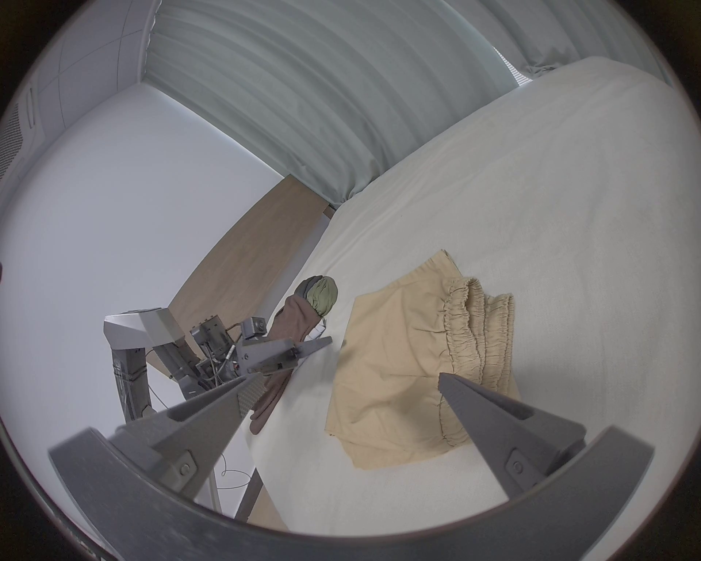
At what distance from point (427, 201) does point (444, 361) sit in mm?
415

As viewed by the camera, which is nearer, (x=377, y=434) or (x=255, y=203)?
(x=377, y=434)

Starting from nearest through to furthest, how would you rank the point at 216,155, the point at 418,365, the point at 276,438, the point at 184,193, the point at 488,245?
1. the point at 418,365
2. the point at 488,245
3. the point at 276,438
4. the point at 184,193
5. the point at 216,155

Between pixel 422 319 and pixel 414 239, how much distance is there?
0.763 feet

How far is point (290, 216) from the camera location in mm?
1220

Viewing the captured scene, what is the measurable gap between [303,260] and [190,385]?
1012mm

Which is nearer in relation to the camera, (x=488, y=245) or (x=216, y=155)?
(x=488, y=245)

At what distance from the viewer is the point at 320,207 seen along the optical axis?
1380 mm

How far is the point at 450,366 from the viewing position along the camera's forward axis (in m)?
0.169

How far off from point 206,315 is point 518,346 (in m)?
1.100

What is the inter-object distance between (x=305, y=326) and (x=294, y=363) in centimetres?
21.3

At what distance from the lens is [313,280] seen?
2.149 feet

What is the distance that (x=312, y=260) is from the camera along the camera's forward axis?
39.55 inches

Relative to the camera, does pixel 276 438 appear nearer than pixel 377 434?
No

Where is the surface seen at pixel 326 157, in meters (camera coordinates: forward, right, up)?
(1.144, -0.158, 0.843)

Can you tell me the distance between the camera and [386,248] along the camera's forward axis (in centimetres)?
47.7

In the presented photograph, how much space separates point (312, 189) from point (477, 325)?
57.81 inches

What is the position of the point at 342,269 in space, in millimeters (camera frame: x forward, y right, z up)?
(613, -23, 37)

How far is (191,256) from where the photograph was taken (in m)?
0.839

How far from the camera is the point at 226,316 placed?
0.854m

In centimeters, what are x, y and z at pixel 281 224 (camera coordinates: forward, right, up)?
(117.1, -44.6, 37.4)

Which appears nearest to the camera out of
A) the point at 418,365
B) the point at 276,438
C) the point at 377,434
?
the point at 377,434

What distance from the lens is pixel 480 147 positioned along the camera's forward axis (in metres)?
0.396
